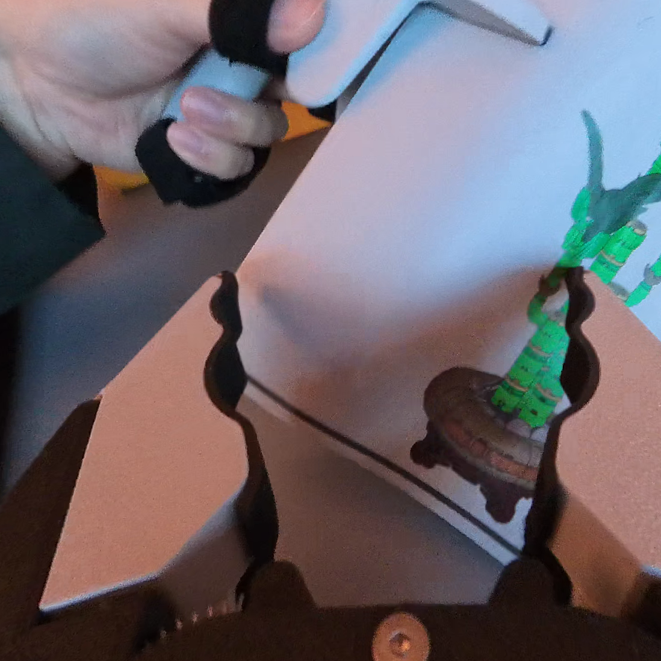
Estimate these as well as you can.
### camera to pixel <524, 475> distance pls
(Unit: mm) Answer in JSON.
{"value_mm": 136}

### Pixel <257, 371> or pixel <27, 238>: which one is farther away from the camera? Answer in JSON.
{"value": "pixel <27, 238>"}

### What's the depth to pixel <159, 263> (mm)? Answer in JSON.
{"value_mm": 282}

### Need the farther of pixel <118, 499> and pixel <297, 260> from the camera. Answer in JSON.
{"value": "pixel <297, 260>"}

### How far off is pixel <226, 489> from whoever took this picture (mm)? Answer in JSON.
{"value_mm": 75}

